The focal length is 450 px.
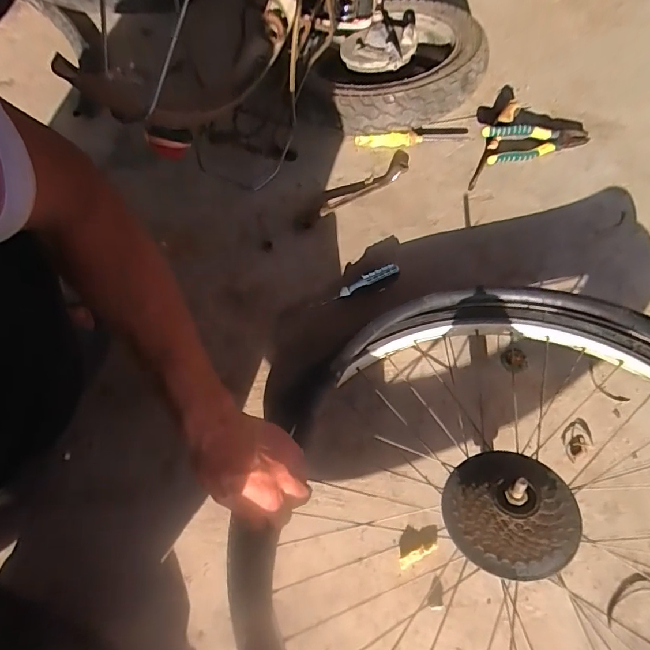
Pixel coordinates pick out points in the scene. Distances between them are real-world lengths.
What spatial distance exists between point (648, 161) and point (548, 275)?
0.280 meters

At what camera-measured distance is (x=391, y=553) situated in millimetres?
528

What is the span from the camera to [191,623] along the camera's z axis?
505 mm

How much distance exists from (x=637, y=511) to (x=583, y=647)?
187 mm

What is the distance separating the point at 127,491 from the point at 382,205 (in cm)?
60.3

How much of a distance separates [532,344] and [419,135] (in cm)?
44.2

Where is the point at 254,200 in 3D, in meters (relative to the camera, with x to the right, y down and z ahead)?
(-0.119, -0.206, 0.776)

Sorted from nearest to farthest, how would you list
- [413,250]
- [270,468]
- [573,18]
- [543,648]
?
[270,468] < [543,648] < [413,250] < [573,18]

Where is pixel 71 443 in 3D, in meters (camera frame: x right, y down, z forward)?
(-0.335, 0.158, 0.583)

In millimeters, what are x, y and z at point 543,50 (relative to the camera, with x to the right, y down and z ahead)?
(427, -534, 937)

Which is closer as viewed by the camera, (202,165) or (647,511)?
(647,511)

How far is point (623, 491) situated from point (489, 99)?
2.428 ft

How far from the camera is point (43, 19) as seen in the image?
3.461ft

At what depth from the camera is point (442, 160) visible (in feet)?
2.796

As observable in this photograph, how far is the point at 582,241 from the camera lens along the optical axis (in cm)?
75.3

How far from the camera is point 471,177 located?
0.836 meters

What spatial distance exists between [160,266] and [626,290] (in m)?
0.696

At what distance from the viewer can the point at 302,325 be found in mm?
688

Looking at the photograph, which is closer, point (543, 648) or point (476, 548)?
point (476, 548)

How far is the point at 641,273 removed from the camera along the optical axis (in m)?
0.727

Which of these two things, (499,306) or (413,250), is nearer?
(499,306)

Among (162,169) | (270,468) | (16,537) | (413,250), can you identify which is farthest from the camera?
(162,169)

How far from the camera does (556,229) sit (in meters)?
0.770
